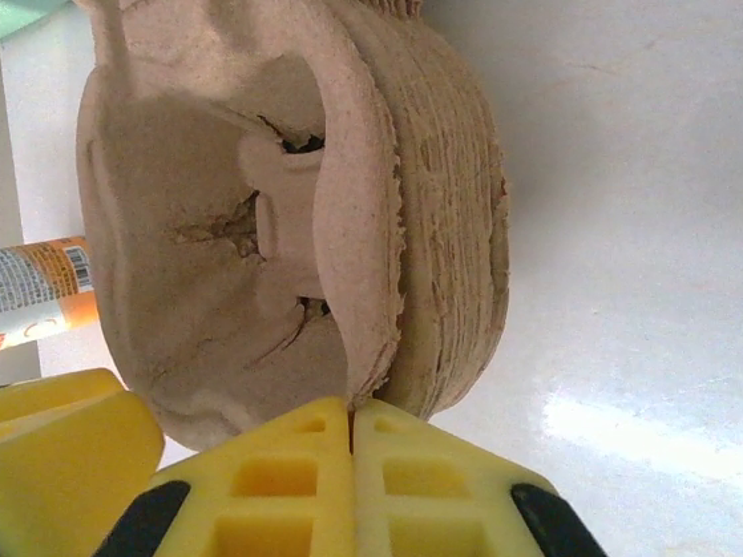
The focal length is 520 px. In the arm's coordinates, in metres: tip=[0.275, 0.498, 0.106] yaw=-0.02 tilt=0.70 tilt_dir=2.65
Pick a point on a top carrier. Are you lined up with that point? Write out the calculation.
Top carrier: at (241, 185)
Where the gripper would land if lowered straight down: (518, 310)
Offset right in the picture ≈ -0.072 m
Offset up in the picture ≈ 0.038 m
Picture right, in the arm's axes = (cos(yaw), sin(yaw)) = (cos(-0.02), sin(-0.02)) = (1.000, -0.020)
Picture up, in the arm's axes = (-sin(yaw), cos(yaw)) = (0.020, 1.000)
Move = offset right · picture right + offset up · picture up = -0.072 · (1.000, -0.020) + 0.038 · (0.020, 1.000) = (-0.071, 0.039) m
New position = tip + move = (0.275, 0.498) + (-0.071, 0.039) = (0.204, 0.537) m
Distance to move = √((-0.071)² + 0.039²) = 0.081 m
Lined up (within 0.02 m)? 0.081 ≥ 0.02, so no
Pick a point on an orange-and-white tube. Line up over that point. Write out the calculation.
Orange-and-white tube: at (3, 305)
Where the gripper would land if lowered straight down: (518, 310)
Offset right in the picture ≈ -0.237 m
Offset up in the picture ≈ -0.030 m
Picture right, in the arm's axes = (cos(yaw), sin(yaw)) = (cos(-0.02), sin(-0.02)) = (1.000, -0.020)
Picture up, in the arm's axes = (-sin(yaw), cos(yaw)) = (0.020, 1.000)
Move = offset right · picture right + offset up · picture up = -0.237 · (1.000, -0.020) + (-0.030) · (0.020, 1.000) = (-0.238, -0.025) m
New position = tip + move = (0.275, 0.498) + (-0.238, -0.025) = (0.037, 0.473) m
Distance to move = √((-0.238)² + (-0.025)²) = 0.239 m
Lined up before moving (within 0.02 m)? 0.239 ≥ 0.02, so no
